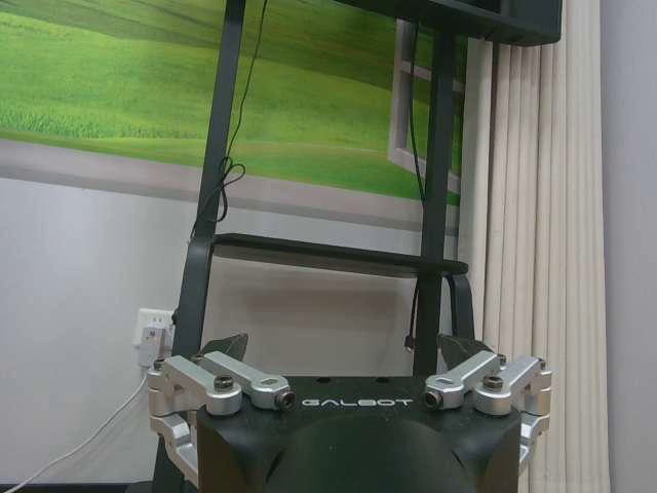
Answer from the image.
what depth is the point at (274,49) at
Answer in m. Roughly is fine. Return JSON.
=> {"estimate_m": 1.00}
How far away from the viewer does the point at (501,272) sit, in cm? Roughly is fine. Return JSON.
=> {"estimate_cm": 93}
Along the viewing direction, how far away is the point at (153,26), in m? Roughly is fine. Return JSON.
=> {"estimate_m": 0.94}
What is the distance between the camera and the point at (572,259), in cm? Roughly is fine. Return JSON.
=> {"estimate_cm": 97}
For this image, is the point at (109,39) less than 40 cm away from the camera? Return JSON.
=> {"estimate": false}
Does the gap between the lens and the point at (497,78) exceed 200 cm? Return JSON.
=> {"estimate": false}
